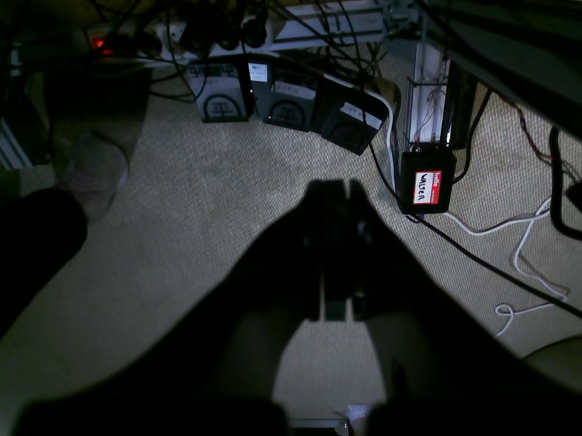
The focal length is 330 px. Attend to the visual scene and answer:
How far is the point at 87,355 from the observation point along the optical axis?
1166 millimetres

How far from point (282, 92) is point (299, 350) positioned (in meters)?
0.691

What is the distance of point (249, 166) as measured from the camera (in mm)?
742

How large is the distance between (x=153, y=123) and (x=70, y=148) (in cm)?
19.2

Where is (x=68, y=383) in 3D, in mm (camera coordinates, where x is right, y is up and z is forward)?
(-792, -598, 1275)

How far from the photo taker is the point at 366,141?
63.9 cm

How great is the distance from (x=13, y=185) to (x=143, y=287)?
375 mm

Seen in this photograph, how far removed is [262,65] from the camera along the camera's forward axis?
23.29 inches

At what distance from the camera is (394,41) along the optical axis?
512mm

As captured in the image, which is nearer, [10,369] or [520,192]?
[520,192]

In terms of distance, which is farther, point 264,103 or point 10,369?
point 10,369

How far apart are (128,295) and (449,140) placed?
933 millimetres

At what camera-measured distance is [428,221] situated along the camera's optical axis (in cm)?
77.2

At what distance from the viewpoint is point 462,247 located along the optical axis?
2.616 ft

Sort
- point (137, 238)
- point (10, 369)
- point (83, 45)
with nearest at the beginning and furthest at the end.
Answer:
point (83, 45) → point (137, 238) → point (10, 369)

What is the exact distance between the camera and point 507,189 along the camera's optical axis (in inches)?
27.34

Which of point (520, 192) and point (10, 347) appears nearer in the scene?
point (520, 192)

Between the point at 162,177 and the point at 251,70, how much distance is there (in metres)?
0.331

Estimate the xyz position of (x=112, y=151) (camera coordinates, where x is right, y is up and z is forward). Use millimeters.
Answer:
(-368, 139, 740)

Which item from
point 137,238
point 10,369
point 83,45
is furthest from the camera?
point 10,369

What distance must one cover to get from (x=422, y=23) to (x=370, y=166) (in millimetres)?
294

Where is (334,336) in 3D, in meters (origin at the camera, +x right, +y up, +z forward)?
(0.122, -0.324, 0.885)

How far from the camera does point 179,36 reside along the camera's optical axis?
0.509m
